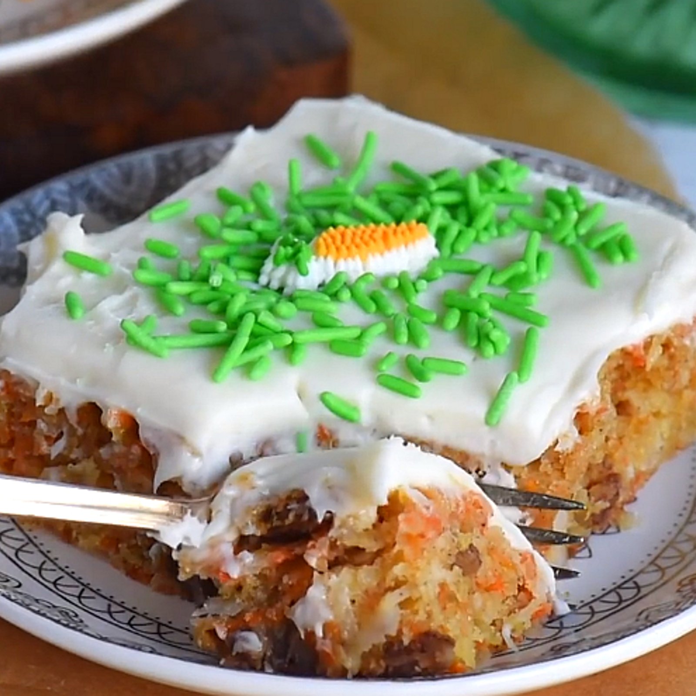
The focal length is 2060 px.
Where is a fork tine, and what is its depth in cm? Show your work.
Position in the image: (529, 498)
Edges: (482, 489), (584, 508)
Size in pixels = √((584 − 482)² + (508 − 489)²) = 104 px
Real size ≈ 1.3 cm
Depth = focal length × real size ÷ size in pixels = 2060 × 1.3 ÷ 104 = 25.8 cm
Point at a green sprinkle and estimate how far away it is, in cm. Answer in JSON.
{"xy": [195, 340], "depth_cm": 25.8}
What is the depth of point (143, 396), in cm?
25.4
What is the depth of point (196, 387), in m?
0.253
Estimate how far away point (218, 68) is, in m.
0.354
